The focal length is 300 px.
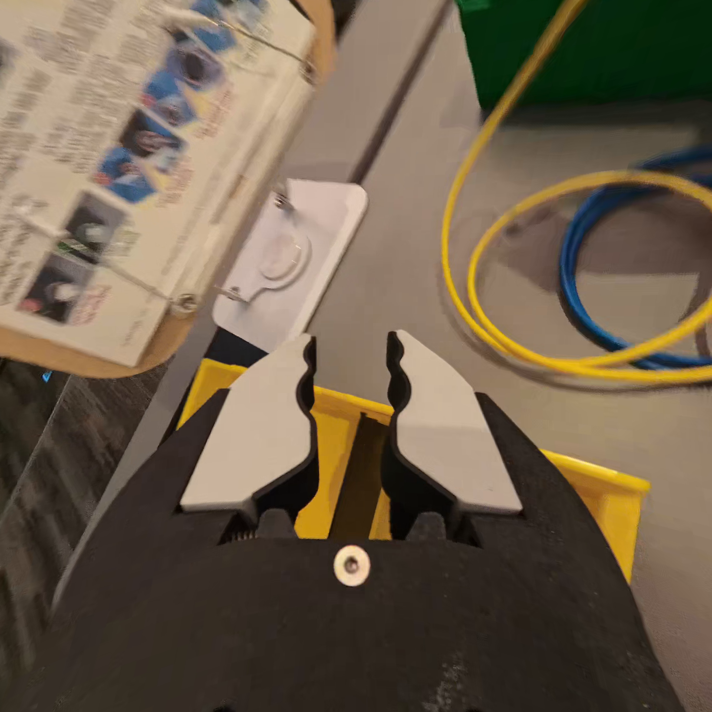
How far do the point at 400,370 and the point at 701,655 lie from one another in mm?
240

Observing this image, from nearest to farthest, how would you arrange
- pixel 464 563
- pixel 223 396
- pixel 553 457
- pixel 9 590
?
pixel 464 563, pixel 223 396, pixel 553 457, pixel 9 590

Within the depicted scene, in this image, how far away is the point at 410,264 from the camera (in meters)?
0.303

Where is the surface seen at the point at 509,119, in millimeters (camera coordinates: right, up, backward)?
(152, 234, -296)

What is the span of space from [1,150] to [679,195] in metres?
0.429

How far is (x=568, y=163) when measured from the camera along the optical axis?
10.20 inches

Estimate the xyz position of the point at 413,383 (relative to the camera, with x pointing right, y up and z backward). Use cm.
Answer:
(1.8, -0.9, -9.6)

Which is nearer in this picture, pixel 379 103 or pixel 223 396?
pixel 223 396

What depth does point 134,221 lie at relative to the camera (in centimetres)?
19.7

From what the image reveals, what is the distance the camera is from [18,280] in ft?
0.575

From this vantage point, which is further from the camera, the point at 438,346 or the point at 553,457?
the point at 438,346

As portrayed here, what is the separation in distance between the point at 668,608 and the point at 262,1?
1.512 feet

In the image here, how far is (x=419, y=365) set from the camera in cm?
10.5

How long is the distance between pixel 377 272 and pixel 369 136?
0.196 m

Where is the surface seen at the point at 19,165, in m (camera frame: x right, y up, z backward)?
(-0.186, 0.105, -0.165)

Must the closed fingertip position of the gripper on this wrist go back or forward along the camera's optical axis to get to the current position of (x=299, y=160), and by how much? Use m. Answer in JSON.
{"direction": "forward", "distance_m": 0.283}

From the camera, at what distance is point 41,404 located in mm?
2321

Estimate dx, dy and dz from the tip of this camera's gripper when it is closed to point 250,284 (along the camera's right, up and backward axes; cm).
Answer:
(-13.7, 8.6, -24.9)

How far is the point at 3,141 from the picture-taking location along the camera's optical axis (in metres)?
0.160

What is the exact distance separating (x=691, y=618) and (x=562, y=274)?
220 mm

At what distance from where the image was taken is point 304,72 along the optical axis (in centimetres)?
22.1

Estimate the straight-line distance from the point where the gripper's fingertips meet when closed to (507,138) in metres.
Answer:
0.292

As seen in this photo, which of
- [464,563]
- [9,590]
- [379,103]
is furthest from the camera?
[9,590]

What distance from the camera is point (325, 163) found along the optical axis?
0.401 metres

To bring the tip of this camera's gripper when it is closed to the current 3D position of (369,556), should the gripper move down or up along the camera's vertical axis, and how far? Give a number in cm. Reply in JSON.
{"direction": "down", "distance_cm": 4.3}

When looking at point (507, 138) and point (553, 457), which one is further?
point (507, 138)

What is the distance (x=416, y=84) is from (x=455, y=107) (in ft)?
0.250
